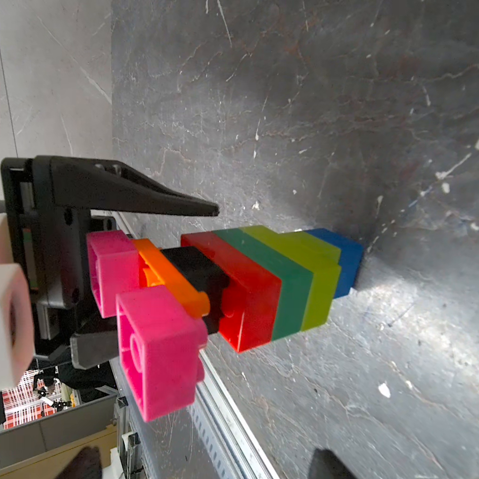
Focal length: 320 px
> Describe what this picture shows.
A black gripper is next to a stack of colourful toy building blocks on a grey, marble-look surface.
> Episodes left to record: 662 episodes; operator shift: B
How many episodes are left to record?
There are 662 episodes left to record.
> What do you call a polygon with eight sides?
An octagon
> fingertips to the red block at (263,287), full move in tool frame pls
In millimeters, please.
right: 24, then up: 20, then forward: 68
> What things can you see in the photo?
A black gripper, a stack of colourful toy blocks, a grey marbled surface, a metal rail and some clutter in the background.
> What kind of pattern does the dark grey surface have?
Marble-like veins and pale flecks
